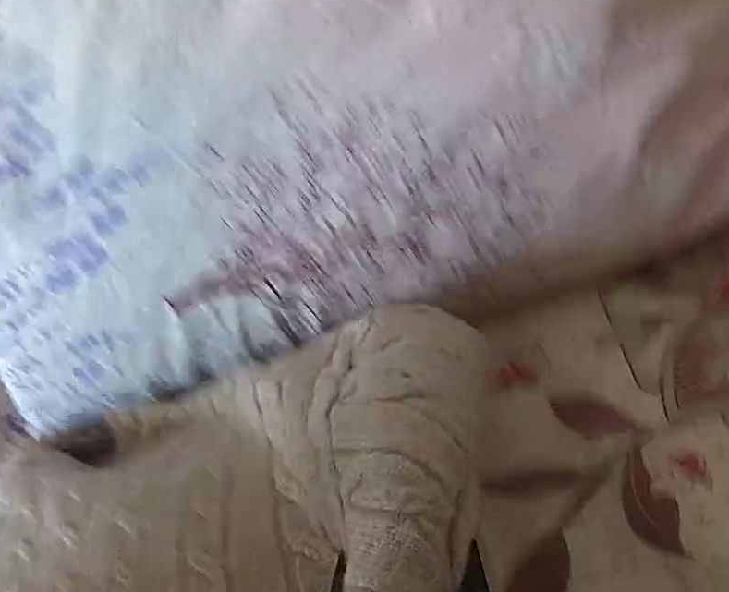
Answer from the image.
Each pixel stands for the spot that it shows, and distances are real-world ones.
Please estimate how far the spot at pixel 569,336 lies from the spot at pixel 314,294.
=> 3.7 in
Farther one, the spot at pixel 402,543 or the spot at pixel 385,63?
=> the spot at pixel 385,63
How far back from the lens is the spot at pixel 92,131?
=> 7.6 in
What's the distance to the spot at pixel 569,336 from the camera position?
=> 7.8 in
Is the distance from the camera to the spot at pixel 447,10 smaller than the distance from the camera to the spot at pixel 314,294? Return a boolean.
=> true
How far into the scene is the spot at pixel 143,134, counting from the camera?
=> 7.5 in
